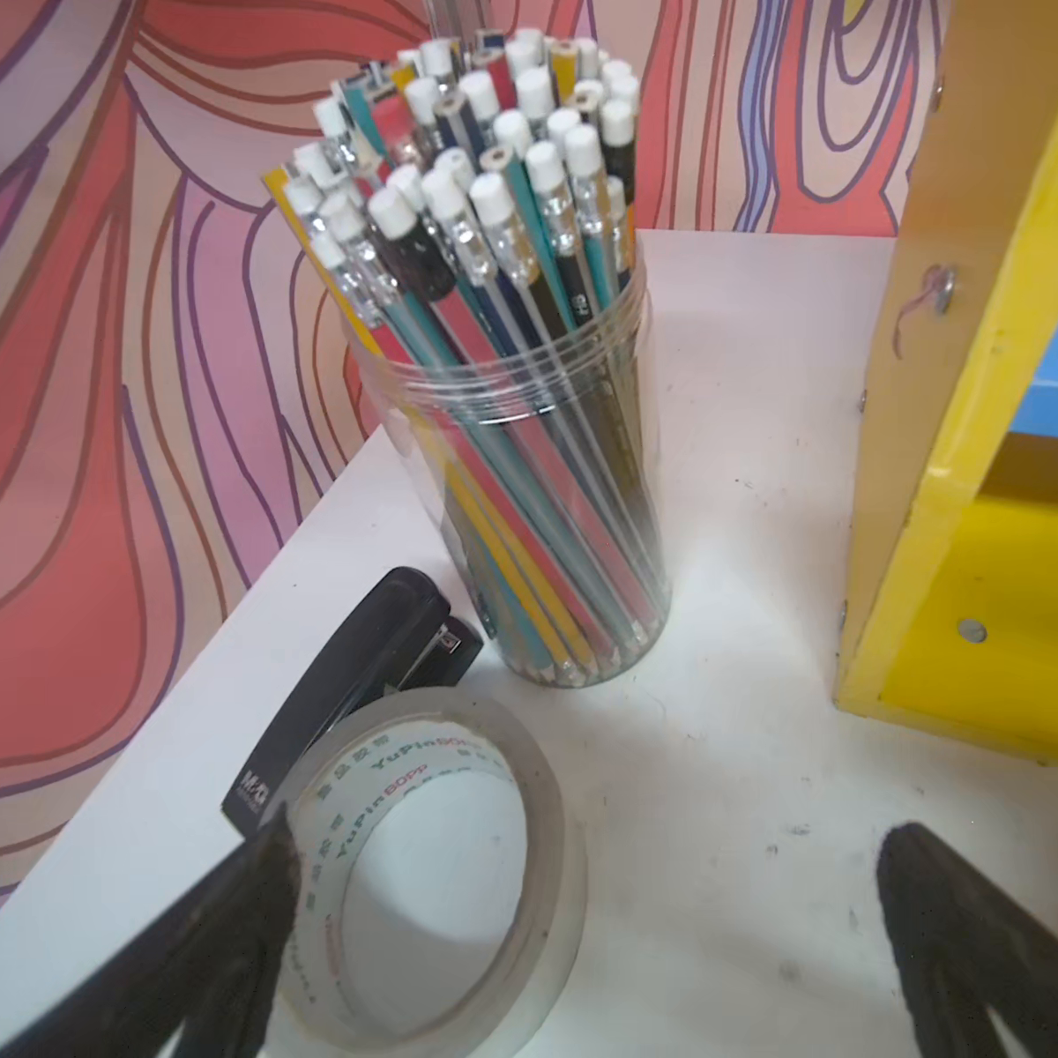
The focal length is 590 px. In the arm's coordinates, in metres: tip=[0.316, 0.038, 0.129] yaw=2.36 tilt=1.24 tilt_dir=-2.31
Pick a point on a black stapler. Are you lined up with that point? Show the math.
Black stapler: pixel (357, 679)
Going straight down, the gripper lands at: (627, 986)
Offset right in the picture ~ -0.090 m
Offset up in the picture ~ 0.080 m
Picture right, in the arm's axes = (cos(yaw), sin(yaw)) = (cos(2.36), sin(2.36)) = (-0.710, 0.704)
Picture up, in the arm's axes = (-sin(yaw), cos(yaw)) = (-0.704, -0.710)
Move = offset right * picture right + offset up * picture up = -0.090 * (-0.710, 0.704) + 0.080 * (-0.704, -0.710) = (0.008, -0.120) m
Goal = tip + move = (0.316, 0.038) + (0.008, -0.120) = (0.324, -0.082) m
Length of the move = sqrt(0.008**2 + (-0.120)**2) = 0.120 m
Lined up (within 0.02 m)? 0.120 >= 0.02, so no
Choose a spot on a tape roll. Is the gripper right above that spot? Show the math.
Tape roll: pixel (439, 879)
Going straight down, the gripper lands at: (627, 986)
Offset right in the picture ~ -0.064 m
Offset up in the picture ~ 0.029 m
Picture right, in the arm's axes = (cos(yaw), sin(yaw)) = (cos(2.36), sin(2.36)) = (-0.710, 0.704)
Picture up, in the arm's axes = (-sin(yaw), cos(yaw)) = (-0.704, -0.710)
Move = offset right * picture right + offset up * picture up = -0.064 * (-0.710, 0.704) + 0.029 * (-0.704, -0.710) = (0.025, -0.066) m
Goal = tip + move = (0.316, 0.038) + (0.025, -0.066) = (0.341, -0.028) m
Length of the move = sqrt(0.025**2 + (-0.066)**2) = 0.071 m
Lined up (within 0.02 m)? 0.071 >= 0.02, so no
